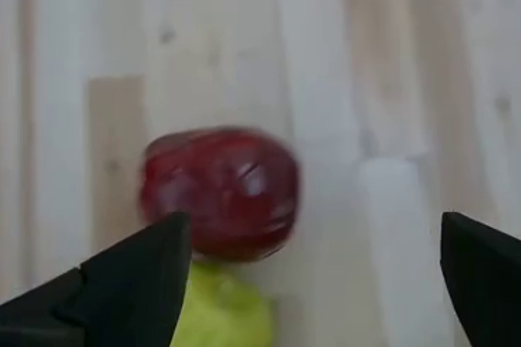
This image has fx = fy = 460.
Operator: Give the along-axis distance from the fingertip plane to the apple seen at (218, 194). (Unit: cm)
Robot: 11.3
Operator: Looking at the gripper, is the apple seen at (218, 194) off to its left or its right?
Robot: left
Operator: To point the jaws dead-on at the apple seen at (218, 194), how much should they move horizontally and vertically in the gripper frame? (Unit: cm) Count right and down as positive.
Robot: (-3.8, 4.5)
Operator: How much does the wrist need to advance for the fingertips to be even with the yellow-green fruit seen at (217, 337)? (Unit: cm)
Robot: 8.0
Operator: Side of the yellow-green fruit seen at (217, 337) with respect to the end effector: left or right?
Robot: left
